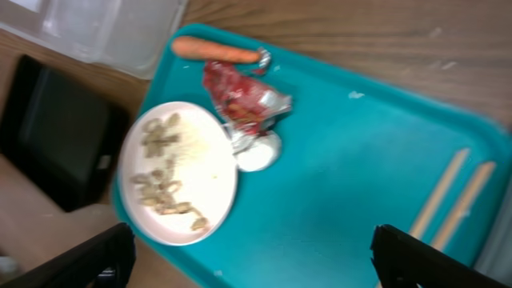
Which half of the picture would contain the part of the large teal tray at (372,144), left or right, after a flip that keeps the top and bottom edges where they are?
left
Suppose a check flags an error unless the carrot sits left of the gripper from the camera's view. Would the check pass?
yes
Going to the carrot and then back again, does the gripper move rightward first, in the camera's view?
no
